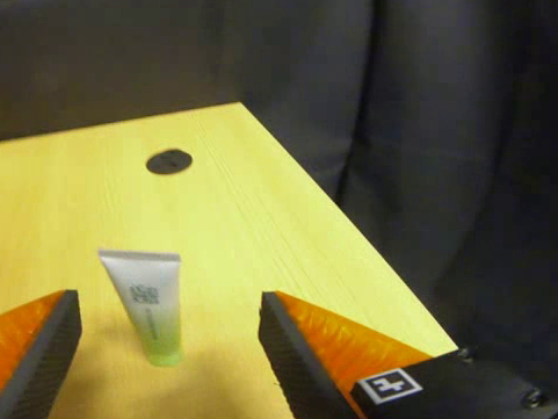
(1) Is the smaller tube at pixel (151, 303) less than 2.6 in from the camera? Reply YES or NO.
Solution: NO.
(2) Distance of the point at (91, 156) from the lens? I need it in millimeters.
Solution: 408 mm.
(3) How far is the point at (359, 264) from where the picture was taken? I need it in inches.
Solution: 11.9 in.
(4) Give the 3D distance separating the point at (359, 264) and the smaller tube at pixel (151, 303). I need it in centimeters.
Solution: 19.1 cm.
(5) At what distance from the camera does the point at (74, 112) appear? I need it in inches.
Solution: 16.9 in.
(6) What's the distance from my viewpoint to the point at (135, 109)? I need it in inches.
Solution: 18.7 in.
